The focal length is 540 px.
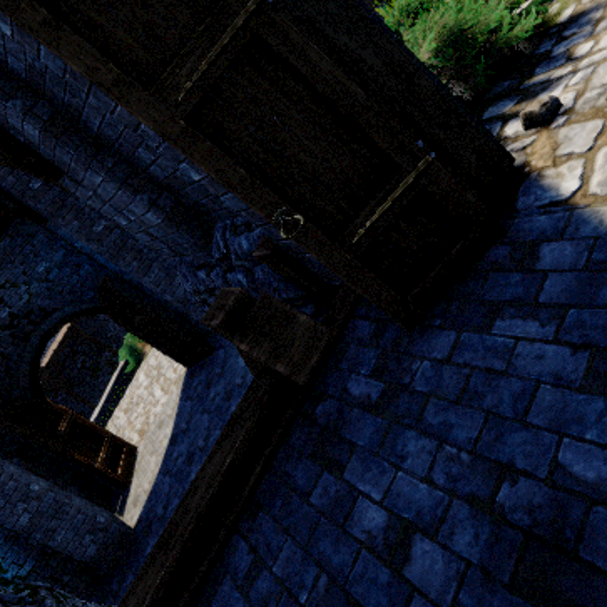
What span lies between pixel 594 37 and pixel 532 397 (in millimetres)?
3012

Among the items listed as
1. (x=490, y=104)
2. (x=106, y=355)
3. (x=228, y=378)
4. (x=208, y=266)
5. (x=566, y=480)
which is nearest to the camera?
(x=566, y=480)

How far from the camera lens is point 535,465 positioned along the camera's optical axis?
84.2 inches

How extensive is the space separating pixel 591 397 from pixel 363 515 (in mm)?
1201

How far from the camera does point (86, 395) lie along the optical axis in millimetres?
33810

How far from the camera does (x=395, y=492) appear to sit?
8.65ft

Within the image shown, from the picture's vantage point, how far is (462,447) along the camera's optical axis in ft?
8.08

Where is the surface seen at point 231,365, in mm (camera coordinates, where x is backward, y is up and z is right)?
(-13354, -1385, -1750)

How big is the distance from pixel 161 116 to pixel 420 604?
2.31 m

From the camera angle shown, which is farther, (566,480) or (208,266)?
(208,266)

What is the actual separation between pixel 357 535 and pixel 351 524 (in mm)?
72

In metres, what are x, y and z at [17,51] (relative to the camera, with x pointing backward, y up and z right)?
(-4.25, 2.14, -2.41)

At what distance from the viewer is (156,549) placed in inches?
143

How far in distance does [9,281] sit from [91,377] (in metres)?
22.6

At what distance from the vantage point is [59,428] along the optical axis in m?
13.6

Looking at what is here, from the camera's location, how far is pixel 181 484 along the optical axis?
1181 cm

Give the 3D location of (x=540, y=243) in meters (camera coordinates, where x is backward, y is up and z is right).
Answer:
(-2.74, 0.33, 1.22)

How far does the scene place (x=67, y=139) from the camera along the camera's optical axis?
5.21 meters

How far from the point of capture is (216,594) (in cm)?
331

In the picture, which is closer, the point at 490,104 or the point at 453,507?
the point at 453,507

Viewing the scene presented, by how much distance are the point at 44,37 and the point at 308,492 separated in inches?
104

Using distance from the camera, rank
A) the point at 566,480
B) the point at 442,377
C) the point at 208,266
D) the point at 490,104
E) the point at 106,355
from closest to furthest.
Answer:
1. the point at 566,480
2. the point at 442,377
3. the point at 490,104
4. the point at 208,266
5. the point at 106,355

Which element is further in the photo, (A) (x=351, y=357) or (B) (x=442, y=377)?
(A) (x=351, y=357)
